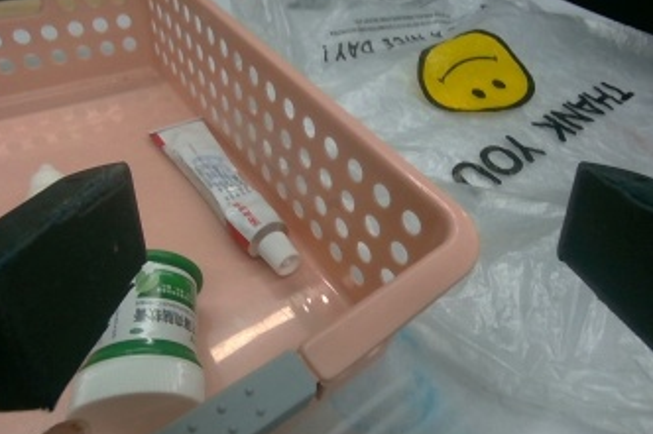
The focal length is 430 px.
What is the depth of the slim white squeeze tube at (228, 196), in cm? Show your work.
Real size: about 2.1 cm
Edge pixels: (214, 208), (246, 183)
Apparent size = sqrt((246 - 214)^2 + (208 - 183)^2) = 41 px
Distance = focal length * real size / apparent size = 430 * 2.1 / 41 = 22.0 cm
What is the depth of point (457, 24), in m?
0.428
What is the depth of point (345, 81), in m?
0.327
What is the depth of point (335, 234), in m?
0.185
